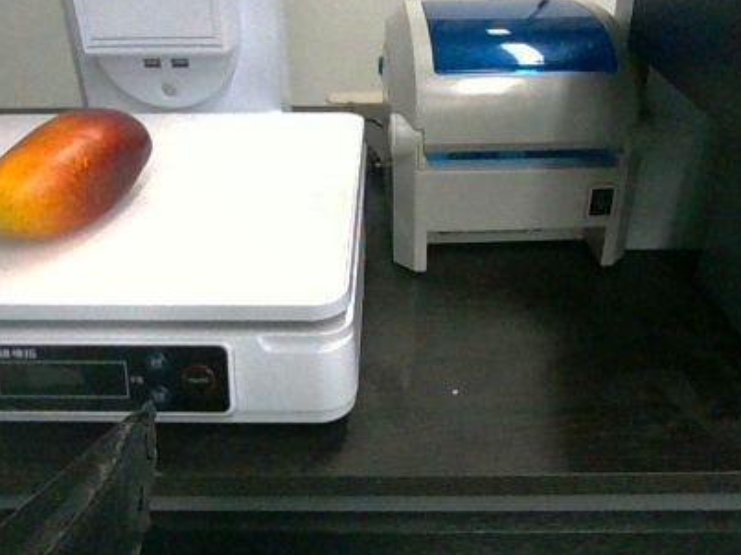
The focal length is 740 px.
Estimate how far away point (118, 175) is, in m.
0.43
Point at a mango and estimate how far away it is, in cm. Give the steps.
Location: (56, 173)
Edges: (26, 134), (97, 220)
Size in the image = √((97 − 26)² + (220 − 134)²) = 112 px
Actual size ≈ 6.1 cm
Depth = focal length × actual size / size in the image = 740 × 6.1 / 112 = 40.3 cm
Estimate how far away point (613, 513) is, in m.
0.40
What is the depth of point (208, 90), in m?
0.66
